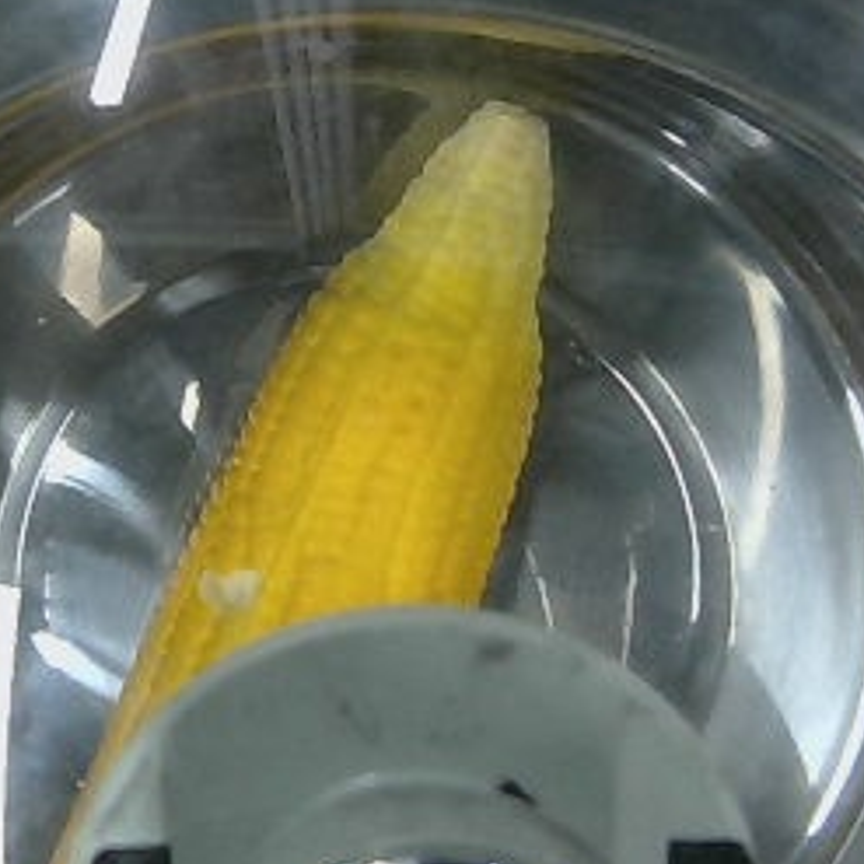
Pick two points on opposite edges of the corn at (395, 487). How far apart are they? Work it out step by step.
Real size ≈ 4.3 cm
Edge pixels: (245, 420), (498, 534)
Apparent size = √((498 - 245)² + (534 - 420)²) = 277 px
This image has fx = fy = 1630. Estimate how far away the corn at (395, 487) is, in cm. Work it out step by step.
Distance = focal length · real size / apparent size = 1630 · 4.3 / 277 = 25.3 cm
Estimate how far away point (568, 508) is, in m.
0.295
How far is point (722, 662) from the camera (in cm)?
29.5
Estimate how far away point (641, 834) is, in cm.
15.1
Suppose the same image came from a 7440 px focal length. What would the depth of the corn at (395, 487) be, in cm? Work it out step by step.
Distance = focal length · real size / apparent size = 7440 · 4.3 / 277 = 115.5 cm
